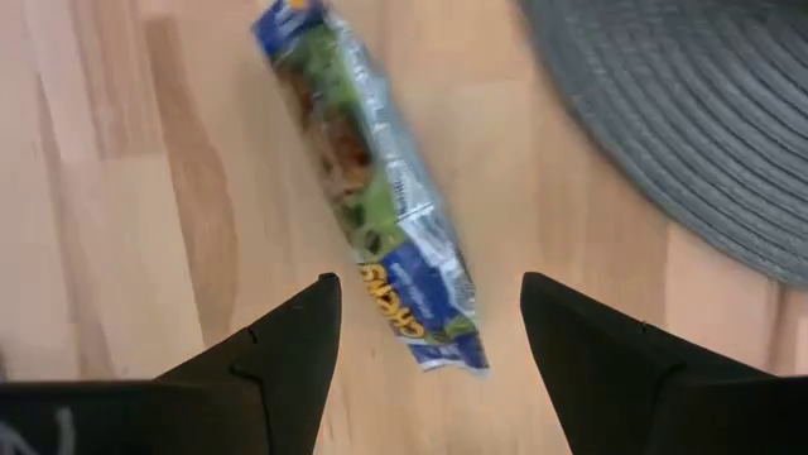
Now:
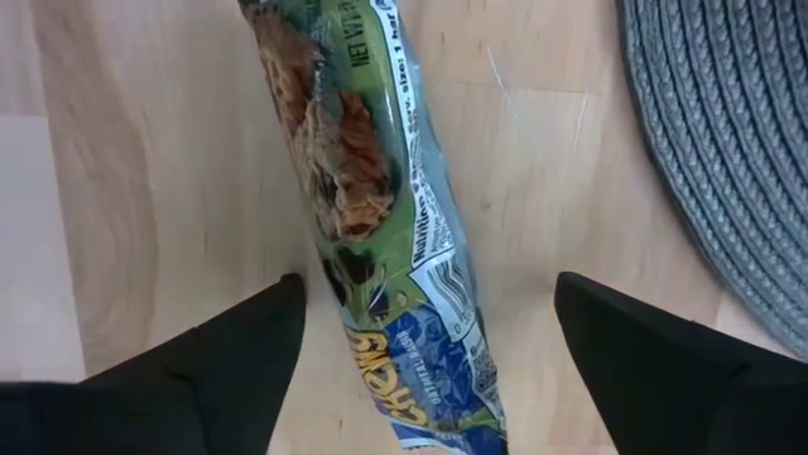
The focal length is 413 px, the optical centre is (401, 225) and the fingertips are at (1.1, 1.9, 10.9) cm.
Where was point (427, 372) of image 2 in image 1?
[418, 294]
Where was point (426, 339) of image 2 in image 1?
[413, 268]
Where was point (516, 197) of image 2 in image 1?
[477, 164]
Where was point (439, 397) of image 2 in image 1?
[431, 313]
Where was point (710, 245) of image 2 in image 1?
[644, 181]
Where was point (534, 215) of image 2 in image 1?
[493, 176]
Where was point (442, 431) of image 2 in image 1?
[440, 343]
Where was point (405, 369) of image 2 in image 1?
[402, 293]
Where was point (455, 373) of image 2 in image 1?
[440, 291]
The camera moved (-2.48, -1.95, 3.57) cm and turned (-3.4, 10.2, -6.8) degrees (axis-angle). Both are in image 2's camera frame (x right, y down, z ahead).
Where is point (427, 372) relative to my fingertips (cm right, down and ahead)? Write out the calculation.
Match in image 1: (418, 294)
Lens distortion: small
Without the rotation = (418, 294) rotated by (3.4, -10.2, 6.8) degrees = (338, 267)
Shift in y = 267 - 372 = -105 px
Pixels from centre = 267 - 225 = 42 px
Depth = (focal length · move down - pixels from centre · move ahead) / shift = (413 · (-1.95) - 42 · 3.57) / (-105) = (-805.35 - 149.94) / (-105) = -955.29 / (-105) = 9.1 cm
Right of the camera = (x - centre x) · depth / focal length = (427 - 401) · 9.1 / 413 = 0.6 cm
Down from the camera = (y - centre y) · depth / focal length = (372 - 225) · 9.1 / 413 = 3.2 cm
From the fingertips = (right, down, depth) - fingertips = (0.6, 3.2, 9.1) - (1.1, 1.9, 10.9) = (-0.5, 1.3, -1.8) cm
Would the fingertips close on that exact spot? yes
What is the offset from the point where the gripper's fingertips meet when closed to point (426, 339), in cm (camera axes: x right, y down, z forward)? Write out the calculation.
Match in image 1: (413, 268)
Lens distortion: small
Without the rotation = (413, 268) rotated by (3.4, -10.2, 6.8) degrees = (335, 240)
Shift in y = 240 - 339 = -99 px
Pixels from centre = 240 - 225 = 15 px
Depth = (focal length · move down - pixels from centre · move ahead) / shift = (413 · (-1.95) - 15 · 3.57) / (-99) = (-805.35 - 53.55) / (-99) = -858.9 / (-99) = 8.7 cm
Right of the camera = (x - centre x) · depth / focal length = (426 - 401) · 8.7 / 413 = 0.5 cm
Down from the camera = (y - centre y) · depth / focal length = (339 - 225) · 8.7 / 413 = 2.4 cm
From the fingertips = (right, down, depth) - fingertips = (0.5, 2.4, 8.7) - (1.1, 1.9, 10.9) = (-0.6, 0.5, -2.2) cm
Would the fingertips close on that exact spot? yes
